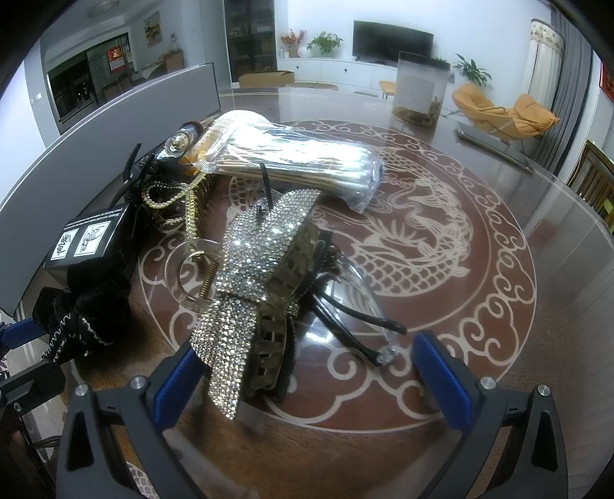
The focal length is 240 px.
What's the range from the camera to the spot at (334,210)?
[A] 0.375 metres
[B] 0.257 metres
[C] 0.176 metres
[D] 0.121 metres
C
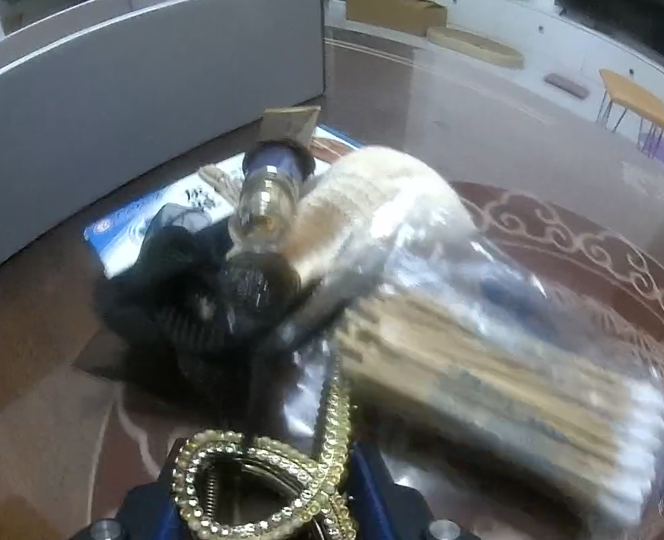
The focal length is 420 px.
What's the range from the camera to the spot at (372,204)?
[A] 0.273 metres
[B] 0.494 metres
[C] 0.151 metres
C
